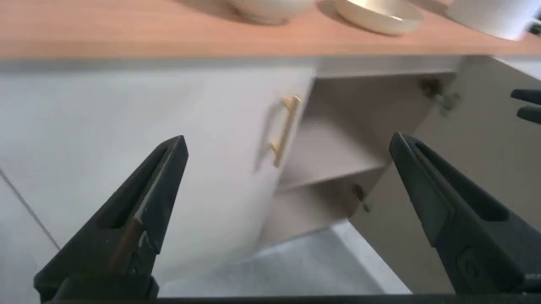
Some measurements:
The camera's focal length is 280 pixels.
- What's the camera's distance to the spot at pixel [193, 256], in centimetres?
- 66.7 centimetres.
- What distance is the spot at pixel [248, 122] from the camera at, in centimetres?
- 39.8 centimetres.
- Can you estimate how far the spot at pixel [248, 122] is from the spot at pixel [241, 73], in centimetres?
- 8.8 centimetres.
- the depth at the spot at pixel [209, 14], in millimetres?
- 310 millimetres.
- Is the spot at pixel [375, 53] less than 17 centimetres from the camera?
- No.
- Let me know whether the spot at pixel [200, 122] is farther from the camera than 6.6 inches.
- Yes.
